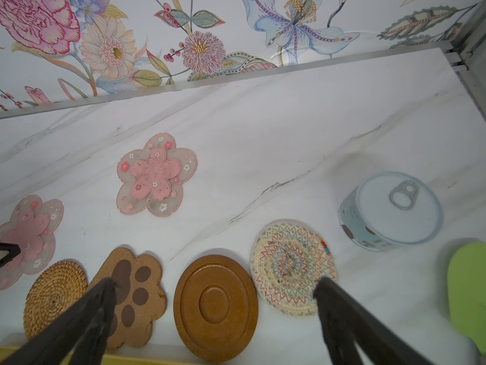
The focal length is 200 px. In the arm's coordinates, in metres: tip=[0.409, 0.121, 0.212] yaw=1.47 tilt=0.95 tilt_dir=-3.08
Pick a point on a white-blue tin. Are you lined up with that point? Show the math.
White-blue tin: at (389, 213)
Spot straight below the gripper: (243, 284)
Offset right in the image ≈ 0.161 m
Offset up in the image ≈ 0.060 m
Image right, in the arm's axes = (cos(yaw), sin(yaw)) = (cos(1.47), sin(1.47)) = (0.101, 0.995)
Image up, in the arm's axes = (-sin(yaw), cos(yaw)) = (-0.995, 0.101)
Move = offset right × image right + offset up × image up = 0.161 × (0.101, 0.995) + 0.060 × (-0.995, 0.101) = (-0.043, 0.166) m
Target = tip + move = (0.409, 0.121) + (-0.043, 0.166) = (0.366, 0.287) m
Distance to move = √((-0.043)² + 0.166²) = 0.171 m
Lined up (within 0.02 m)? 0.171 ≥ 0.02, so no
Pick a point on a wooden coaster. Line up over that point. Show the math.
Wooden coaster: at (215, 297)
Spot straight below the gripper: (243, 284)
Offset right in the image ≈ -0.037 m
Offset up in the image ≈ -0.013 m
Image right, in the arm's axes = (cos(yaw), sin(yaw)) = (cos(1.47), sin(1.47)) = (0.101, 0.995)
Image up, in the arm's axes = (-sin(yaw), cos(yaw)) = (-0.995, 0.101)
Move = offset right × image right + offset up × image up = -0.037 × (0.101, 0.995) + (-0.013) × (-0.995, 0.101) = (0.009, -0.038) m
Target = tip + move = (0.409, 0.121) + (0.009, -0.038) = (0.418, 0.083) m
Distance to move = √(0.009² + (-0.038)²) = 0.039 m
Lined up already (within 0.02 m)? 0.039 ≥ 0.02, so no
